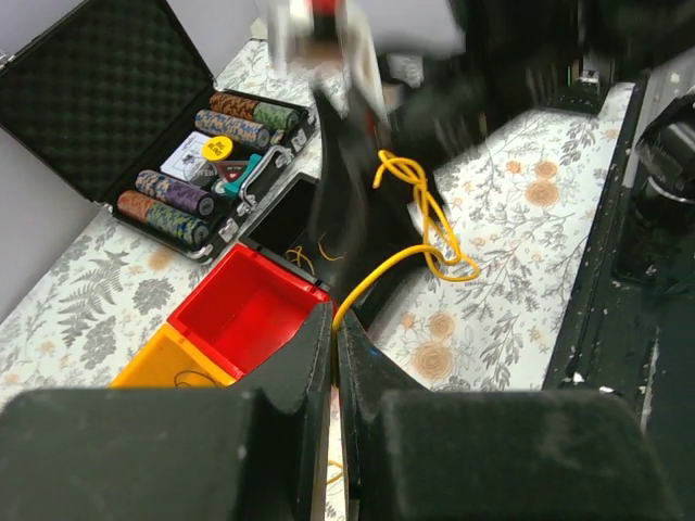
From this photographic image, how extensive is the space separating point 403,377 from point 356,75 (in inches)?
7.33

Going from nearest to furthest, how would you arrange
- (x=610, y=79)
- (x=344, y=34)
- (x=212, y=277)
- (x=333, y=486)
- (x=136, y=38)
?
(x=333, y=486)
(x=344, y=34)
(x=610, y=79)
(x=212, y=277)
(x=136, y=38)

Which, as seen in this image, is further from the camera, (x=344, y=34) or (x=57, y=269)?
(x=57, y=269)

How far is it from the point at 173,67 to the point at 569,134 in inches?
24.00

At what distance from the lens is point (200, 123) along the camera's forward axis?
704 mm

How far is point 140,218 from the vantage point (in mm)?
619

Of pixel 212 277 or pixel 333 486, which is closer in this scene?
pixel 333 486

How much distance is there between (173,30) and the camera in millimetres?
665

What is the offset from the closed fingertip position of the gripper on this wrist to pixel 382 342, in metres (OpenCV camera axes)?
(0.051, 0.070, 0.331)

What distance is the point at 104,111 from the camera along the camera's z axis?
62.0 centimetres

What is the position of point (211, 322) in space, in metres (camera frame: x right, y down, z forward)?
(-0.152, 0.069, 0.506)

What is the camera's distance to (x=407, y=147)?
0.24 meters

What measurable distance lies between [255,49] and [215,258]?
0.50 m

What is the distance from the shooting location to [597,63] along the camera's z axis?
0.24 m

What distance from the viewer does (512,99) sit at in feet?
0.79

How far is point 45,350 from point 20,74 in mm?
359

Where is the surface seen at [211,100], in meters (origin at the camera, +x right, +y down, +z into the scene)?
(-0.218, -0.281, 0.725)

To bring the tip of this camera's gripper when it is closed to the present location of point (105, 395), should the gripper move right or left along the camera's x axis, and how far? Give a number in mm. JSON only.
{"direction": "left", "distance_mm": 17}

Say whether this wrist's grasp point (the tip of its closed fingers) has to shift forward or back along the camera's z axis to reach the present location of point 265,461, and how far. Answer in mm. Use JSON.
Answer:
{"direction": "back", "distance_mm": 114}

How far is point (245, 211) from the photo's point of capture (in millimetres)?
594

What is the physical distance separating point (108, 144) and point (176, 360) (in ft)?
1.21

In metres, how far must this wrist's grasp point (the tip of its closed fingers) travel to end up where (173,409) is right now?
0.12

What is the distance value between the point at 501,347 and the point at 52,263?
66.9 cm

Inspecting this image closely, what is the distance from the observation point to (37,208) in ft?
2.04

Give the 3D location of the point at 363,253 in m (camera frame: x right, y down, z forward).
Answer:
(0.015, -0.007, 0.269)

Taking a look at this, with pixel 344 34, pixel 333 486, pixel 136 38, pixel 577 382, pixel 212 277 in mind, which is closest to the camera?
pixel 333 486

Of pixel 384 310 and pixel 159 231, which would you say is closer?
pixel 384 310
